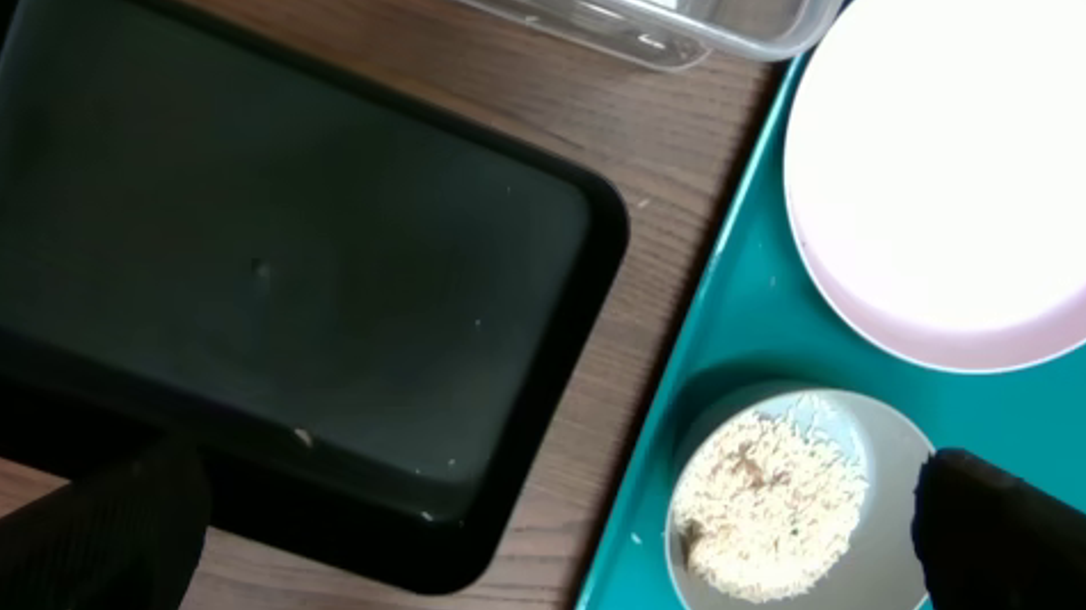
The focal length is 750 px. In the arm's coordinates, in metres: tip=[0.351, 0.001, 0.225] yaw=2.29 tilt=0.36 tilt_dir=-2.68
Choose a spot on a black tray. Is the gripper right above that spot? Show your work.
Black tray: pixel (179, 238)
Spot straight below the gripper: (512, 234)
Offset right in the image: about -0.140 m
Offset up in the image: about -0.002 m
Image right, in the arm's axes = (cos(yaw), sin(yaw)) = (cos(2.29), sin(2.29)) = (-0.659, 0.752)
Image up, in the arm's axes = (-sin(yaw), cos(yaw)) = (-0.752, -0.659)
Move = offset right * image right + offset up * image up = -0.140 * (-0.659, 0.752) + (-0.002) * (-0.752, -0.659) = (0.094, -0.104) m
Goal = tip + move = (0.351, 0.001) + (0.094, -0.104) = (0.445, -0.103) m
Length of the move = sqrt(0.094^2 + (-0.104)^2) = 0.140 m
Lined up (within 0.02 m)? 0.140 >= 0.02, so no
